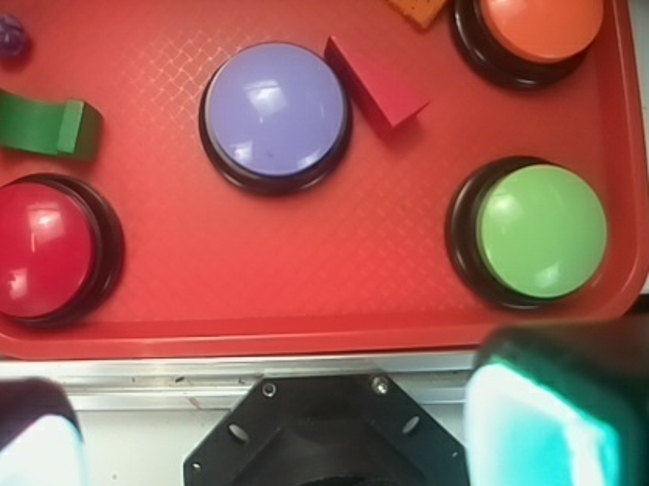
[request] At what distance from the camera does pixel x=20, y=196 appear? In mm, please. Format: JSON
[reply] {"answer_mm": 250}
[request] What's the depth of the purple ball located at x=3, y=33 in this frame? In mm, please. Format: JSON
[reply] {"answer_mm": 263}
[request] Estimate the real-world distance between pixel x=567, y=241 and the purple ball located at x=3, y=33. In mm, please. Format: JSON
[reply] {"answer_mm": 329}
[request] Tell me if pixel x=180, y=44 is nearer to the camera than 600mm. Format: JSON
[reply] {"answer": true}
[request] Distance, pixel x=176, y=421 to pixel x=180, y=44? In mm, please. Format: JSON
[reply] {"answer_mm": 220}
